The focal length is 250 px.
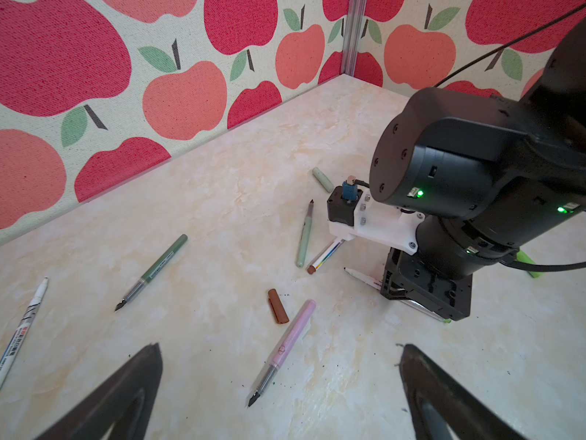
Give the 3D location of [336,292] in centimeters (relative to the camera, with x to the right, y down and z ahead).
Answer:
(5.6, 8.7, 32.6)

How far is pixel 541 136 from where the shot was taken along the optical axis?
13.6cm

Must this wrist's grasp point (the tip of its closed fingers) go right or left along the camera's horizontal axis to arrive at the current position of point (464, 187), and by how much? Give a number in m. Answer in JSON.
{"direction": "right", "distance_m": 0.106}

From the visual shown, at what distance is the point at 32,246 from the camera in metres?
0.356

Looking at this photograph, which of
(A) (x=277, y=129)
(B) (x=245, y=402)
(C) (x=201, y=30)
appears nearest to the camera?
(B) (x=245, y=402)

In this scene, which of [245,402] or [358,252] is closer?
[245,402]

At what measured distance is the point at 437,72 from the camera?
0.646m

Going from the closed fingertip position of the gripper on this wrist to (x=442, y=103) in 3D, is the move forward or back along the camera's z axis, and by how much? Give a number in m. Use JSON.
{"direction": "forward", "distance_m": 0.041}

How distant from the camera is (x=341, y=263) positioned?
1.152ft

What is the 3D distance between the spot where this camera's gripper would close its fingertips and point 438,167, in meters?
0.126

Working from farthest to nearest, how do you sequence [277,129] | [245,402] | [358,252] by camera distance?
[277,129], [358,252], [245,402]

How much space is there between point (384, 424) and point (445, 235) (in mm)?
178

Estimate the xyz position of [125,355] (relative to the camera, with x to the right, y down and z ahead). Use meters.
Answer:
(-0.191, 0.144, 0.272)

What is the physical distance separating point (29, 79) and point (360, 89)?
691 mm

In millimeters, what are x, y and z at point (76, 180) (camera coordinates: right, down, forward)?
(-392, -66, 422)

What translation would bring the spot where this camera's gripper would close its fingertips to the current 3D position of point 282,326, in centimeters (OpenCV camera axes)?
(-0.7, 7.0, 20.2)

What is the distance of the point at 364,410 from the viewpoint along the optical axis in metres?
0.251

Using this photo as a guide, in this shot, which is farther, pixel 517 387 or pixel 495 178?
pixel 517 387

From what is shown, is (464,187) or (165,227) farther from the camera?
(165,227)

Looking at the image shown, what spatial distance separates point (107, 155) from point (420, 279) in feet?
1.742

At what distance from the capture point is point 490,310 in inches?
12.44

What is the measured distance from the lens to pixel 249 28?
0.520 metres

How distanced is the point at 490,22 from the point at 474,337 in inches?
23.87

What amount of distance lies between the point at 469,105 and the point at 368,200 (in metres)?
0.129

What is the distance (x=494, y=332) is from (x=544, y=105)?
0.245 meters

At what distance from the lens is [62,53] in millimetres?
336

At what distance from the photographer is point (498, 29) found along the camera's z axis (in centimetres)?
53.3
